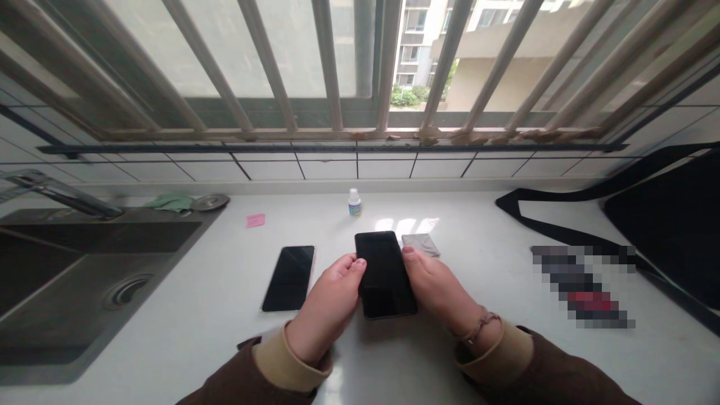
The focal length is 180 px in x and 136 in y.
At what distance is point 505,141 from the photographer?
42.3cm

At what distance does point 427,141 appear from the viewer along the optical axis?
41.9 centimetres

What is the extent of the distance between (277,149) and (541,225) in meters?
0.69

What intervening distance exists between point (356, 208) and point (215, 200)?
39.9 centimetres

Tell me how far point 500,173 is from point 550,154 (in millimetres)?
116

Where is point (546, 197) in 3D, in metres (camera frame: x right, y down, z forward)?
(0.538, -0.024, 0.537)

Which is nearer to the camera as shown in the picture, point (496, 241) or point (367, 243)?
point (367, 243)

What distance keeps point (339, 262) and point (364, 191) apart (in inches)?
11.24

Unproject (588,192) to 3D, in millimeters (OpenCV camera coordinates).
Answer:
(680, -45, 550)

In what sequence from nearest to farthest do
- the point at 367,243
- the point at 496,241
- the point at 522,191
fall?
the point at 367,243, the point at 496,241, the point at 522,191

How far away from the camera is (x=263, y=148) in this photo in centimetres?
42.0

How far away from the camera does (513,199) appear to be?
509mm

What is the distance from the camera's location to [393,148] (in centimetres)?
43.0

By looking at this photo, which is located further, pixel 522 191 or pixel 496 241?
pixel 522 191

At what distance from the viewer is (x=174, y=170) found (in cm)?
46.0

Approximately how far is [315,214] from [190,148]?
0.35 m

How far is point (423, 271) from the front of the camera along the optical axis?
0.26 meters

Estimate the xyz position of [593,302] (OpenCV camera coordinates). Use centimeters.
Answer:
(40.5, 23.5, 32.1)

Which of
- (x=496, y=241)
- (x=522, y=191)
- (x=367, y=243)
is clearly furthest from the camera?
(x=522, y=191)

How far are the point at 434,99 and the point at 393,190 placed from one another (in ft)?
0.93

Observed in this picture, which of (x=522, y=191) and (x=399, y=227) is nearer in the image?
(x=399, y=227)

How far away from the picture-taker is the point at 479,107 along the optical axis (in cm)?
37.5

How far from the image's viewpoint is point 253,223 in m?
0.44
